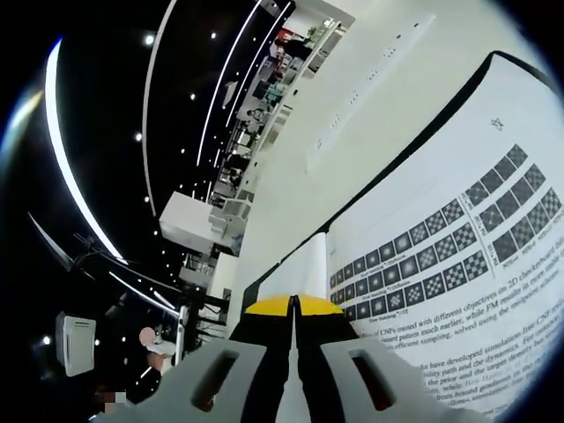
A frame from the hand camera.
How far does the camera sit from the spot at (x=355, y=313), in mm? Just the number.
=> 83
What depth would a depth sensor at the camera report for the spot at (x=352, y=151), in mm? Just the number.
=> 166
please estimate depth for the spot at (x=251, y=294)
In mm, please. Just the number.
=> 308
